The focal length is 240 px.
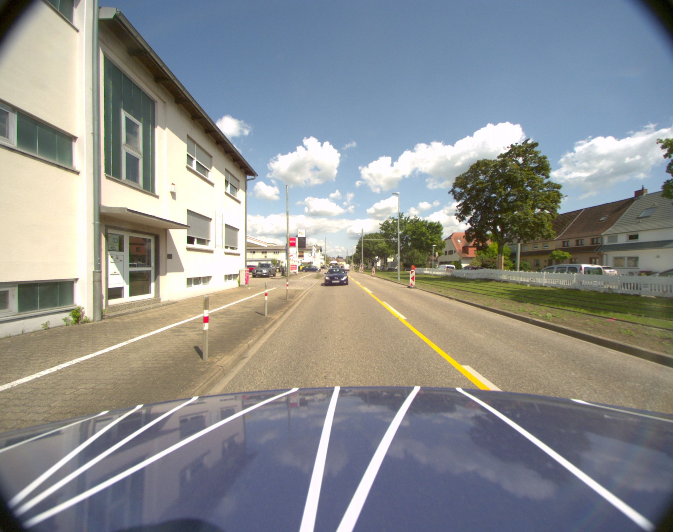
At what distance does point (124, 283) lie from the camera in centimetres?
678

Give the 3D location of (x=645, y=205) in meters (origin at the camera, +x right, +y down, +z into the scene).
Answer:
(36.21, -7.47, 27.82)

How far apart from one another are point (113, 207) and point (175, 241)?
2426mm

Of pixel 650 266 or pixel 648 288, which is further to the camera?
pixel 650 266

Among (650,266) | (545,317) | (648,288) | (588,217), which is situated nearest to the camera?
(545,317)

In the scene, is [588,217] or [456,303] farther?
[588,217]

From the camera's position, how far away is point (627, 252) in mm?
26979

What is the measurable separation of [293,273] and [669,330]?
28.6 meters

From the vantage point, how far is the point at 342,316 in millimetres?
7603

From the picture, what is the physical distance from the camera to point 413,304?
9786 mm

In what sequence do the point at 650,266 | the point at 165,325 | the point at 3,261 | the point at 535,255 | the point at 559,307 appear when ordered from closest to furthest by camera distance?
the point at 3,261
the point at 165,325
the point at 559,307
the point at 650,266
the point at 535,255

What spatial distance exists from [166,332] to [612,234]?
1729 inches

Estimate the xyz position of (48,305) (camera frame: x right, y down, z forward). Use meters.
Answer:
(-6.04, 0.76, 4.93)

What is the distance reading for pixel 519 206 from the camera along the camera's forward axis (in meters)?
20.0

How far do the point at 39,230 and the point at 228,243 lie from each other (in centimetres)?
841

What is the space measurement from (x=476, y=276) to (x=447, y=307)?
18.8 m

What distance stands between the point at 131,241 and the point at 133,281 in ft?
6.47

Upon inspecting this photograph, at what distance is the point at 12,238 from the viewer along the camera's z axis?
4.33 metres

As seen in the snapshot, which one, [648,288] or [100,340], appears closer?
[100,340]

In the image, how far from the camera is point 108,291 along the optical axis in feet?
20.8

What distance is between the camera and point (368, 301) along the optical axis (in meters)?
10.5

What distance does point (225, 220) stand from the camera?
1266cm

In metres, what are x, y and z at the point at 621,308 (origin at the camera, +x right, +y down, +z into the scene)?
(11.19, 1.57, 9.31)
